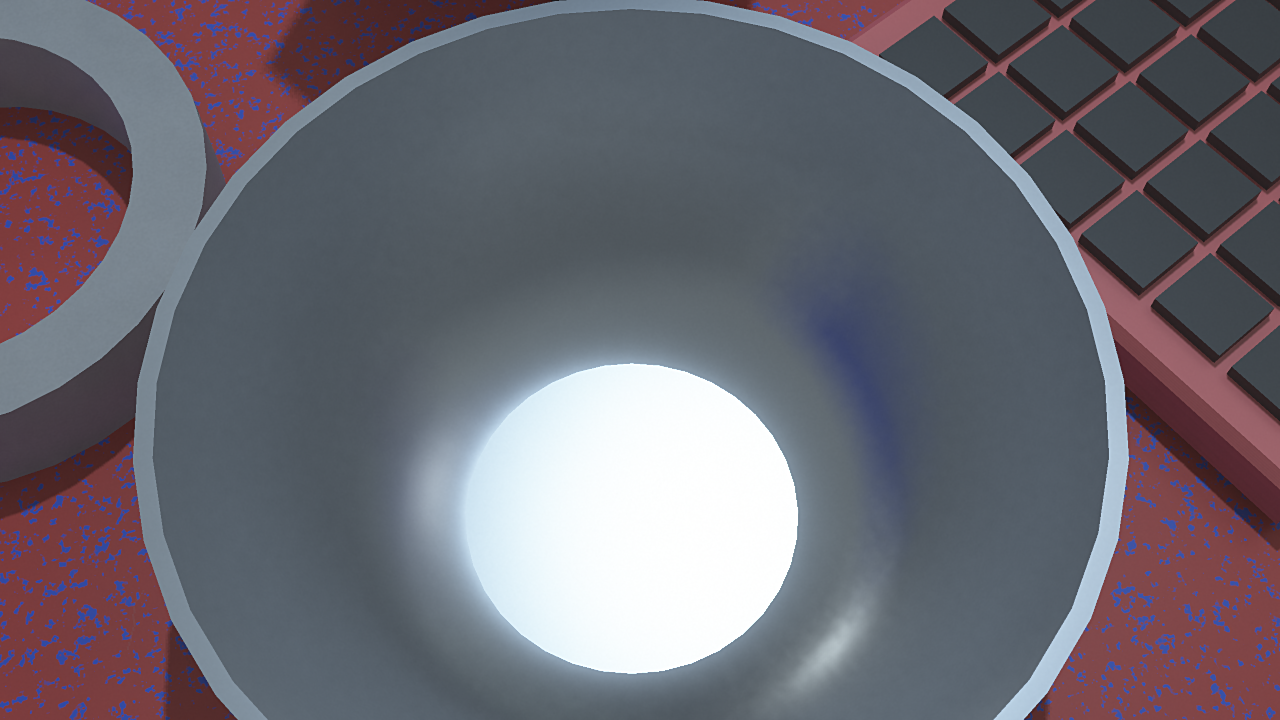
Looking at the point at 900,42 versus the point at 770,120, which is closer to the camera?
the point at 770,120

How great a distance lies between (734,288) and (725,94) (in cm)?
3.9

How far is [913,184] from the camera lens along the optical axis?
0.943 ft

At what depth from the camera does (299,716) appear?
0.792 feet

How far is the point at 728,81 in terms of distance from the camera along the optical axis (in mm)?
294

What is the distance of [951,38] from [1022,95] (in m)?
0.020

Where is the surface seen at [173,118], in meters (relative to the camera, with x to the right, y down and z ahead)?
(-0.092, -0.048, 0.315)

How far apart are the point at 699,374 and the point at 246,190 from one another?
95 mm

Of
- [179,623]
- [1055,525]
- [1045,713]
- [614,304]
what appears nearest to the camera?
[179,623]

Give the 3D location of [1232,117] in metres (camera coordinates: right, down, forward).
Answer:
(0.121, -0.049, 0.325)

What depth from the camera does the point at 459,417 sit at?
1.004 feet

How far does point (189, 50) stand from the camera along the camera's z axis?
35.3cm

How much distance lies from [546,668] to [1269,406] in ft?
0.466

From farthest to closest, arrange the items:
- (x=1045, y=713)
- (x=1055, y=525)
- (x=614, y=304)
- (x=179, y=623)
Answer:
1. (x=614, y=304)
2. (x=1045, y=713)
3. (x=1055, y=525)
4. (x=179, y=623)

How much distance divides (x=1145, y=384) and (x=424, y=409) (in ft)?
0.455

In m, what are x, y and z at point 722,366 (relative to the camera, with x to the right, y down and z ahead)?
(0.016, 0.001, 0.312)

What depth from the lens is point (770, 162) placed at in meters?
0.301

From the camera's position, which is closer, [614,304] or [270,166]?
[270,166]

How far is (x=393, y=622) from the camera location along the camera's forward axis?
28.1cm

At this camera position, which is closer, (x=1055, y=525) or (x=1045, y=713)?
(x=1055, y=525)

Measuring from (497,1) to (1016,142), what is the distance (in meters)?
0.120

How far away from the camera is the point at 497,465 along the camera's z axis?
0.303 meters

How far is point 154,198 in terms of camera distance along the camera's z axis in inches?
12.07
